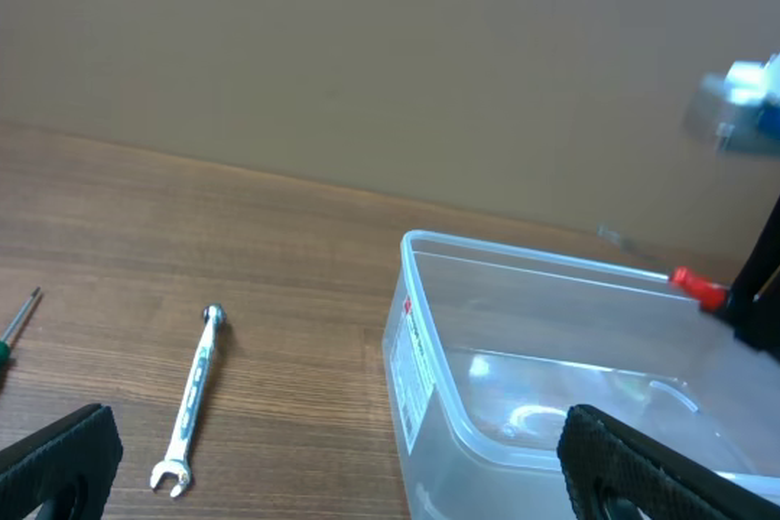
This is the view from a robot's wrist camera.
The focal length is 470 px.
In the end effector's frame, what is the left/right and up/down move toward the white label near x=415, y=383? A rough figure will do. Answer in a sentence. It's 4cm to the right and 10cm down in the gripper's frame.
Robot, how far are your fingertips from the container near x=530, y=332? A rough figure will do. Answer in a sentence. The separation between the fingertips and the container near x=530, y=332 measures 32cm.
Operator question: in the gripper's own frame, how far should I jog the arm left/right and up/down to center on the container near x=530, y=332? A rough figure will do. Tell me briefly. Go 15cm to the right and 15cm down.
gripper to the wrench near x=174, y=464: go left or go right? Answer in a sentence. The lateral correction needed for the wrench near x=174, y=464 is to the left.
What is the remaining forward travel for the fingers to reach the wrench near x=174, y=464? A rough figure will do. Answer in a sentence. To be level with the wrench near x=174, y=464, the gripper must still advance 10cm.
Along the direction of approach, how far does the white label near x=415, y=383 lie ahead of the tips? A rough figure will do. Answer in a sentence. Moving straight along its axis, the tool tip reaches the level of the white label near x=415, y=383 after 13cm.
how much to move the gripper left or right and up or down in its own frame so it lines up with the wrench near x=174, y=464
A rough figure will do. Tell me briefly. Go 9cm to the left and 13cm down.
